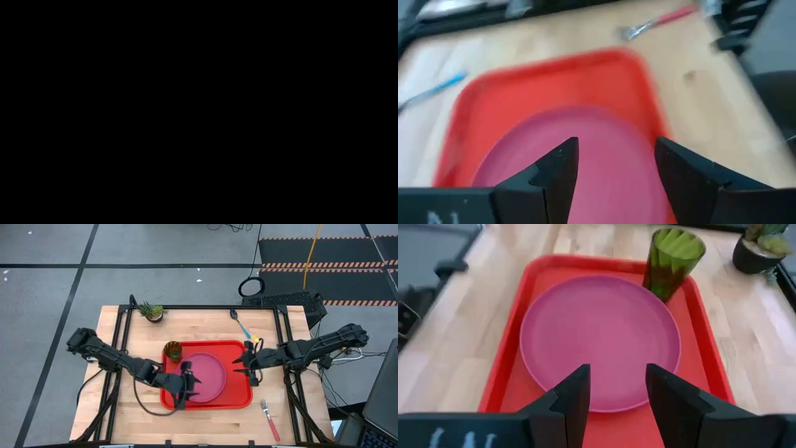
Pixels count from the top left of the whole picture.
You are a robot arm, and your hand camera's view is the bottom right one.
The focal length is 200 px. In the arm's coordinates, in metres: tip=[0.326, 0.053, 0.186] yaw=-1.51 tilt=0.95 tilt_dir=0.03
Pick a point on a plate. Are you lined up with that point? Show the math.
Plate: pixel (600, 342)
Spot straight below the gripper: (598, 431)
Error right in the image ≈ 0.002 m
Error up in the image ≈ 0.137 m
Image right, in the arm's axes = (cos(yaw), sin(yaw)) = (cos(-1.51), sin(-1.51)) = (0.061, -0.998)
Image up, in the arm's axes = (-sin(yaw), cos(yaw)) = (0.998, 0.061)
Move = error right × image right + error up × image up = 0.002 × (0.061, -0.998) + 0.137 × (0.998, 0.061) = (0.137, 0.006) m
Goal = tip + move = (0.326, 0.053) + (0.137, 0.006) = (0.463, 0.059) m
Distance to move = √(0.137² + 0.006²) = 0.137 m
Lined up (within 0.02 m)? 0.137 ≥ 0.02, so no
